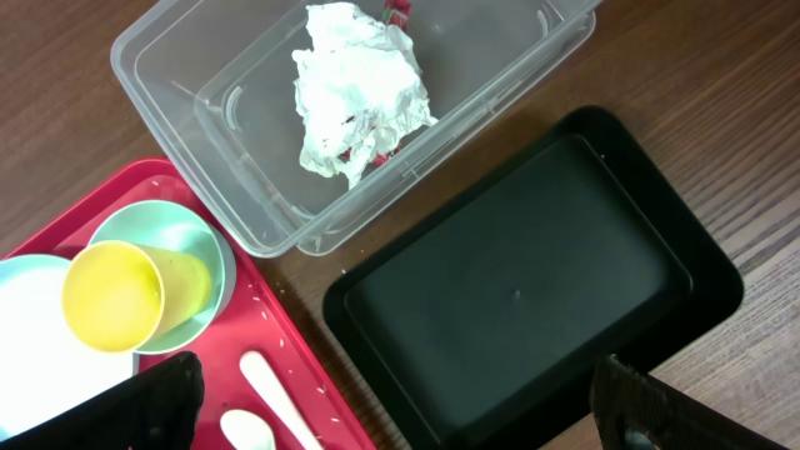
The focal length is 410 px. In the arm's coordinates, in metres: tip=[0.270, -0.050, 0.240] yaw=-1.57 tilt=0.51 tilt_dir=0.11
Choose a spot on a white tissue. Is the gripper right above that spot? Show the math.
White tissue: at (359, 94)
Going straight down, the gripper lands at: (414, 288)
Gap right in the picture ≈ -0.043 m
Gap up in the picture ≈ 0.151 m
Picture right, in the arm's axes = (cos(yaw), sin(yaw)) = (cos(-1.57), sin(-1.57)) = (0.001, -1.000)
Picture up, in the arm's axes = (-sin(yaw), cos(yaw)) = (1.000, 0.001)
Move = gap right × picture right + gap up × picture up = -0.043 × (0.001, -1.000) + 0.151 × (1.000, 0.001) = (0.151, 0.043) m
Target = tip + move = (0.270, -0.050) + (0.151, 0.043) = (0.421, -0.007) m
Distance to move = √(0.151² + 0.043²) = 0.157 m
Lined up (within 0.02 m)? 0.157 ≥ 0.02, so no
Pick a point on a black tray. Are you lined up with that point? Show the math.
Black tray: at (565, 269)
Going straight down, the gripper lands at: (414, 288)
Gap right in the picture ≈ 0.126 m
Gap up in the picture ≈ 0.017 m
Picture right, in the arm's axes = (cos(yaw), sin(yaw)) = (cos(-1.57), sin(-1.57)) = (0.001, -1.000)
Picture up, in the arm's axes = (-sin(yaw), cos(yaw)) = (1.000, 0.001)
Move = gap right × picture right + gap up × picture up = 0.126 × (0.001, -1.000) + 0.017 × (1.000, 0.001) = (0.017, -0.126) m
Target = tip + move = (0.270, -0.050) + (0.017, -0.126) = (0.287, -0.176) m
Distance to move = √(0.017² + (-0.126)²) = 0.127 m
Lined up (within 0.02 m)? 0.127 ≥ 0.02, so no
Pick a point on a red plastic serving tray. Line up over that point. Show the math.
Red plastic serving tray: at (254, 326)
Going straight down, the gripper lands at: (414, 288)
Gap right in the picture ≈ -0.140 m
Gap up in the picture ≈ -0.036 m
Picture right, in the arm's axes = (cos(yaw), sin(yaw)) = (cos(-1.57), sin(-1.57)) = (0.001, -1.000)
Picture up, in the arm's axes = (-sin(yaw), cos(yaw)) = (1.000, 0.001)
Move = gap right × picture right + gap up × picture up = -0.140 × (0.001, -1.000) + (-0.036) × (1.000, 0.001) = (-0.036, 0.140) m
Target = tip + move = (0.270, -0.050) + (-0.036, 0.140) = (0.234, 0.090) m
Distance to move = √((-0.036)² + 0.140²) = 0.145 m
Already lined up (within 0.02 m)? 0.145 ≥ 0.02, so no
